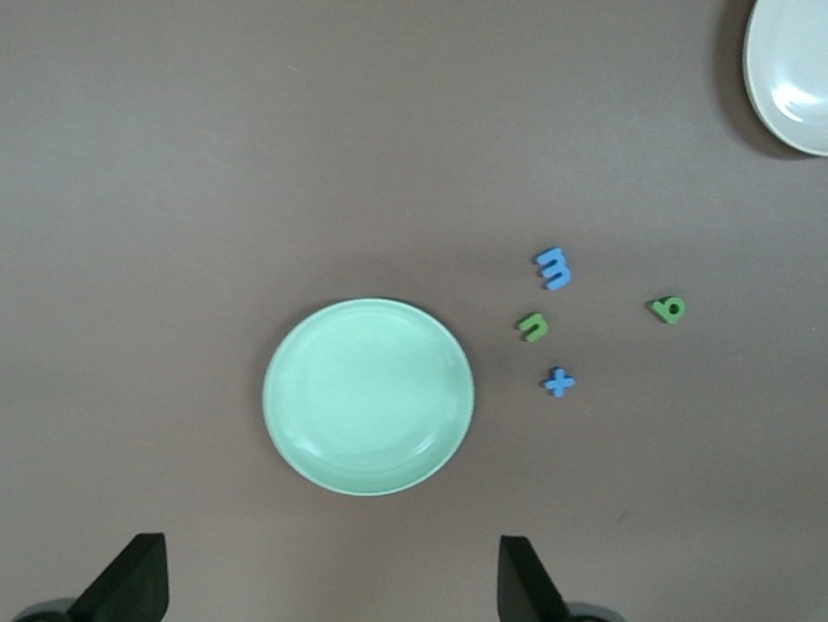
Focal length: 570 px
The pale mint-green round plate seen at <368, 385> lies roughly 39.8 centimetres from the fingertips.
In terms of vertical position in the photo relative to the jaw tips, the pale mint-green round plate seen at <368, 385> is further up.
